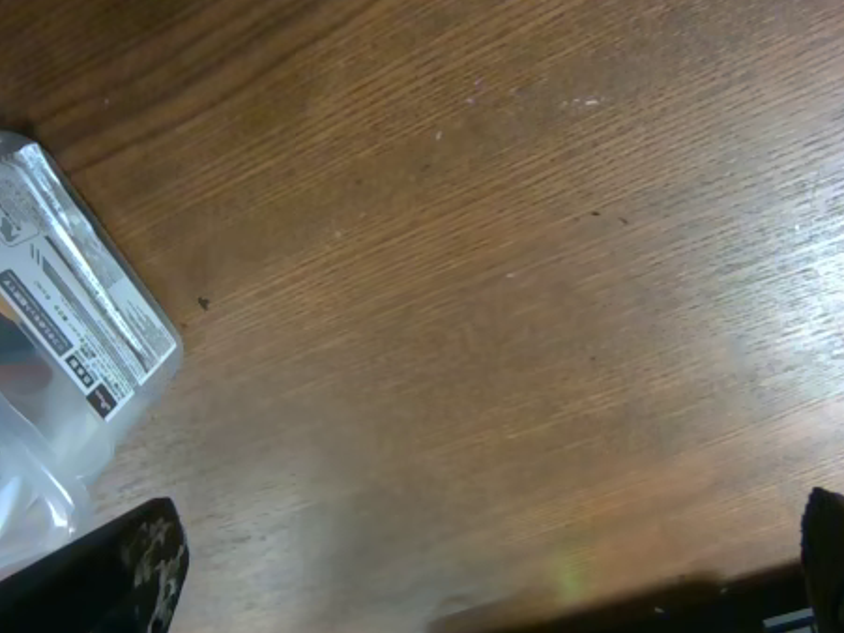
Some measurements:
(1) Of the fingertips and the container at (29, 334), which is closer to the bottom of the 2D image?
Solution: The fingertips.
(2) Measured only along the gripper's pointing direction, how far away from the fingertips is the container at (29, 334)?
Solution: 98 mm.
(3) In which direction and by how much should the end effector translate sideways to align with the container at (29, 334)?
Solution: 140 mm left.
